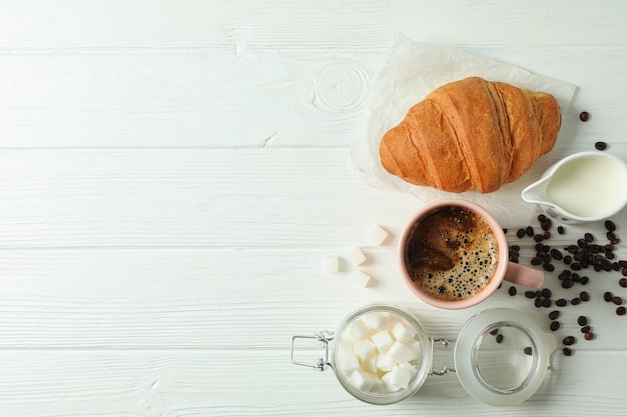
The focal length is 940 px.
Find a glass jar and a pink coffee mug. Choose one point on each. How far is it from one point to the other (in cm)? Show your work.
Glass jar: pixel (407, 355), depth ≈ 79.1 cm
Pink coffee mug: pixel (496, 277), depth ≈ 77.9 cm
Offset across the image ≈ 9.9 cm
Depth offset = 79.1 - 77.9 = 1.2 cm
Total distance = sqrt(offset across the image^2 + depth offset^2) = sqrt(9.9^2 + 1.2^2) = 10.0 cm
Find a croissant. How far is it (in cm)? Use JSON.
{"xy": [471, 135], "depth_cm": 76.8}
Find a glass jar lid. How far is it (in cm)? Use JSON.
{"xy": [502, 356], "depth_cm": 81.7}
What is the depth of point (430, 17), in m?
0.84
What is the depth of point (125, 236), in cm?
85.3
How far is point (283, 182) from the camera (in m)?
0.84
